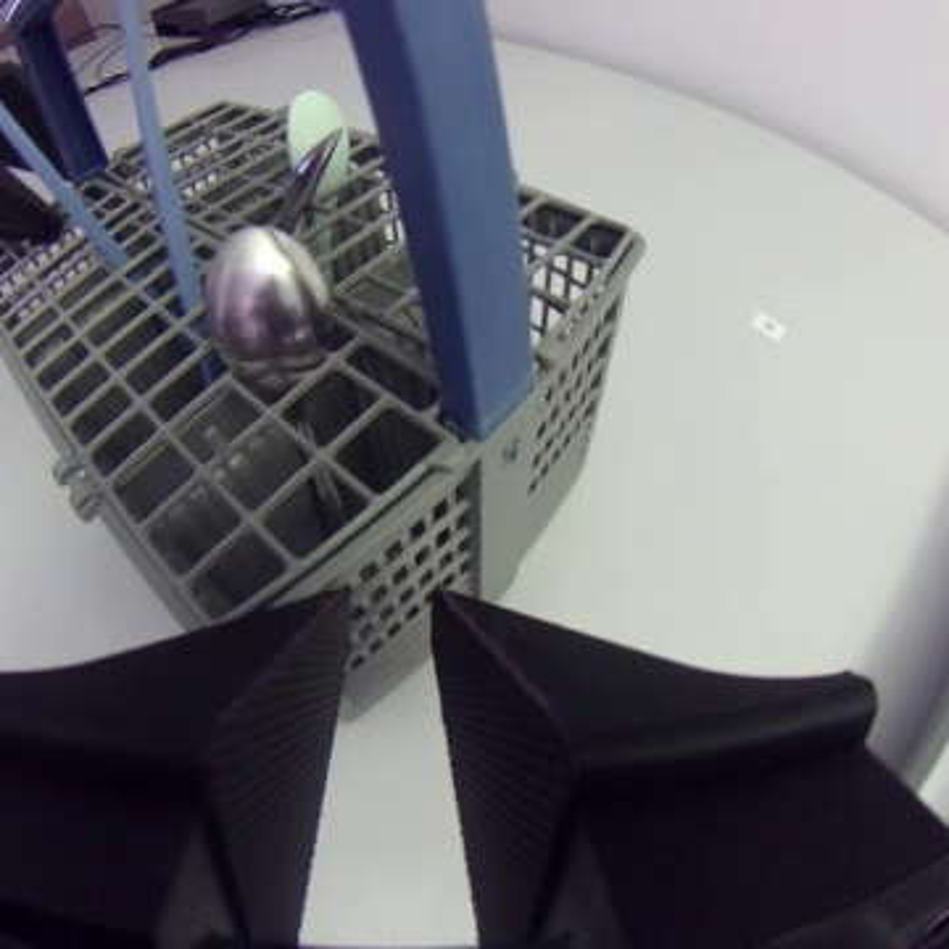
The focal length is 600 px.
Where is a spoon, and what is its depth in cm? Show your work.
Pixel: (272, 286)
Edge pixels: (215, 339), (320, 269)
Apparent span = sqrt((320 - 215)**2 + (339 - 269)**2) = 126 px
Physical span ~ 2.8 cm
Depth = focal length * physical span / apparent span = 600 * 2.8 / 126 = 13.3 cm
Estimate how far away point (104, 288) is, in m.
0.166
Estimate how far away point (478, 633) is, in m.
0.075
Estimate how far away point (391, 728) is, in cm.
19.6
